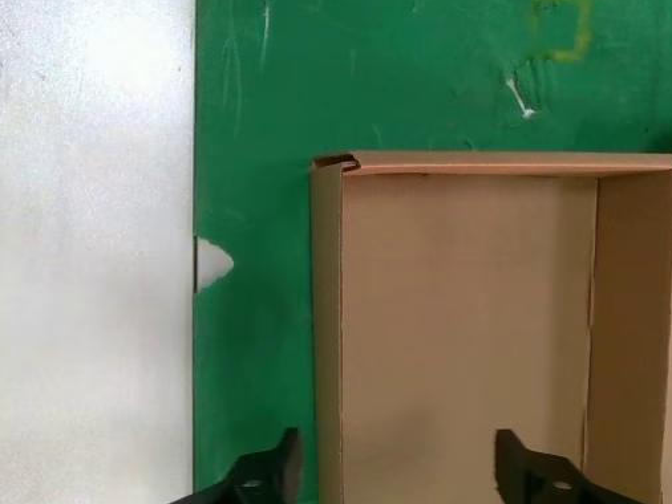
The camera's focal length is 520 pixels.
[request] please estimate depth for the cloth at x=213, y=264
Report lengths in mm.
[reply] about 244 millimeters
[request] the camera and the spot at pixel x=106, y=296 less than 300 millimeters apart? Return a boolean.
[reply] true
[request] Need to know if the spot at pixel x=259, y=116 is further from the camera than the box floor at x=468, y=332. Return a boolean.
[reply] false
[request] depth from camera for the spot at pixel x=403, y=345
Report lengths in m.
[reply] about 0.275 meters
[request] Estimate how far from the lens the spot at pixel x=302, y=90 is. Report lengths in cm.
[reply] about 24.6 centimeters
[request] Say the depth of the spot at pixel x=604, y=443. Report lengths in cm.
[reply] about 30.7 centimeters
